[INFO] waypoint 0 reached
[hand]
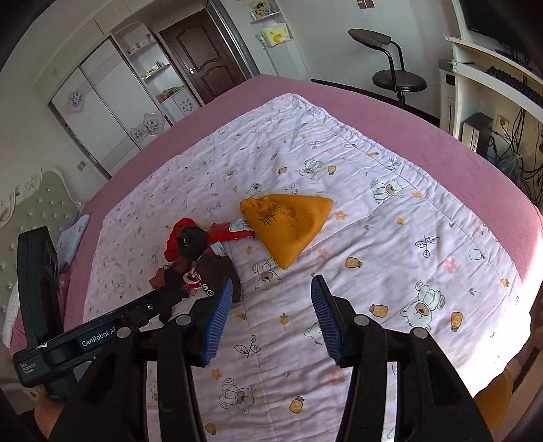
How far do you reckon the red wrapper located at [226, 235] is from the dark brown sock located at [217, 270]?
0.08 m

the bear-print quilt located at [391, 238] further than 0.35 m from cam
No

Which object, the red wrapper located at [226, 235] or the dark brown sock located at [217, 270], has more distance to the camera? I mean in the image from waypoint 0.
The red wrapper

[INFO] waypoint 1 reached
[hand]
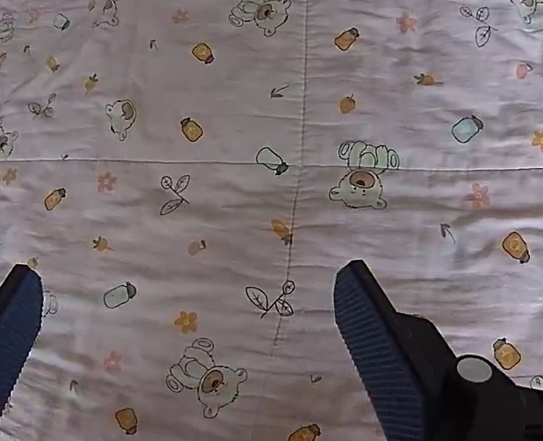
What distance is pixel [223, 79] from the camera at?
0.41 m

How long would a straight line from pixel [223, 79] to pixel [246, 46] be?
0.04 m

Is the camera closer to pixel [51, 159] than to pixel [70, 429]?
No

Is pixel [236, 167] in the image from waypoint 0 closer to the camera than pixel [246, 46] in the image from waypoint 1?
No

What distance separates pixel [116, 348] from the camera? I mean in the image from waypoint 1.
0.37 m

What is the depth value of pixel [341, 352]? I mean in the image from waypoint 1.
0.34 m

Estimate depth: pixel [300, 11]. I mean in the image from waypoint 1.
0.41 m

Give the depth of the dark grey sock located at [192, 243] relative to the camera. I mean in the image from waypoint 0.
0.36 m

